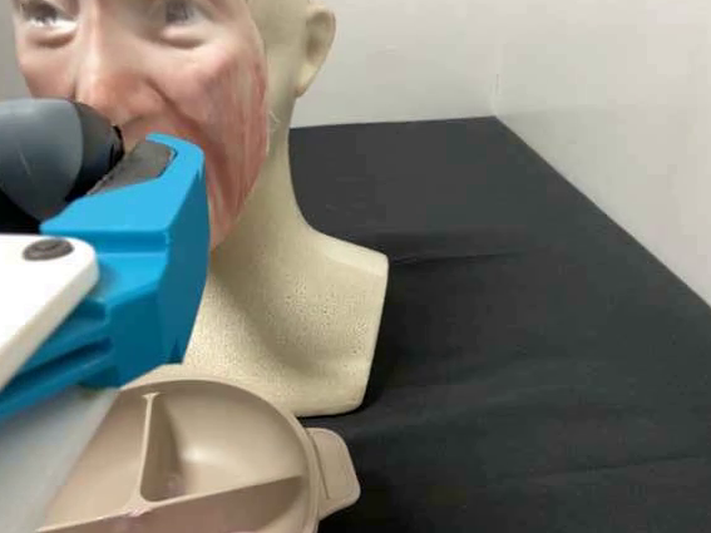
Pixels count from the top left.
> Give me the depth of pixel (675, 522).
About 27.9 cm from the camera.
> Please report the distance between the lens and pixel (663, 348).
Approximately 38.9 cm.
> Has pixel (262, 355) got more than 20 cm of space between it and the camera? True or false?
True.
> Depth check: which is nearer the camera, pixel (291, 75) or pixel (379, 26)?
Pixel (291, 75) is nearer.
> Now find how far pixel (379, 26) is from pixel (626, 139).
Somewhere around 48.5 cm.
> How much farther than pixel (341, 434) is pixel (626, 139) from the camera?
About 18.9 cm further away.
